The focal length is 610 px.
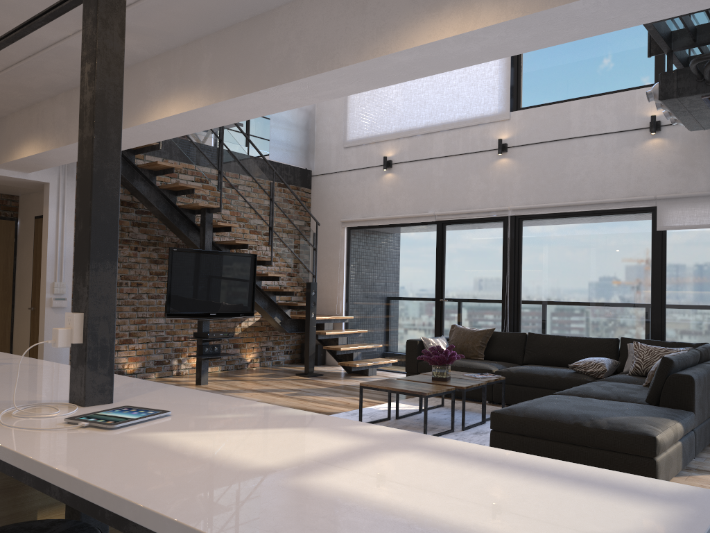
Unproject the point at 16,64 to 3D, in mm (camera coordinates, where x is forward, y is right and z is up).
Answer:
(4387, -2417, 1505)

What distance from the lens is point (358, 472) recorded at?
4.25 feet

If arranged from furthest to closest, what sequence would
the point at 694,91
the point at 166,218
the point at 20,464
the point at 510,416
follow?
the point at 166,218 > the point at 694,91 > the point at 510,416 > the point at 20,464

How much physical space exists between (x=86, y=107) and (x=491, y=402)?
512cm

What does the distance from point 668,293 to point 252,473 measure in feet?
20.0

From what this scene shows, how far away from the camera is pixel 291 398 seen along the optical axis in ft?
20.4

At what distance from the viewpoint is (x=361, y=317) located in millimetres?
8854

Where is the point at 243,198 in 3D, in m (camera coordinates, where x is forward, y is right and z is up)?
(7.17, -1.30, 0.90)

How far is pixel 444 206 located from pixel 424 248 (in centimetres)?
63

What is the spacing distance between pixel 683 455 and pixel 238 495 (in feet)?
11.8

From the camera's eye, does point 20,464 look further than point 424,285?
No

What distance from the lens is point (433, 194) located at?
807 cm

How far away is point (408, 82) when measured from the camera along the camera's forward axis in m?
8.38

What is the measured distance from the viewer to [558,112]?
7.04m

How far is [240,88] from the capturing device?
3610mm

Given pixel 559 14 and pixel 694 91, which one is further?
pixel 694 91

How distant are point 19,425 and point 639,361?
17.3ft

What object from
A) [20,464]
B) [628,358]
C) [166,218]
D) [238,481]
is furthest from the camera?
[166,218]

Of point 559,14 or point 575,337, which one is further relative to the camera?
point 575,337

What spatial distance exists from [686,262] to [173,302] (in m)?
5.29

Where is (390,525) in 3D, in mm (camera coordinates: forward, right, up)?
(1010, 58, -409)

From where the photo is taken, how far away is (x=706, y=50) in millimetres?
4386

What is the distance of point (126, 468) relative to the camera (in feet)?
4.24
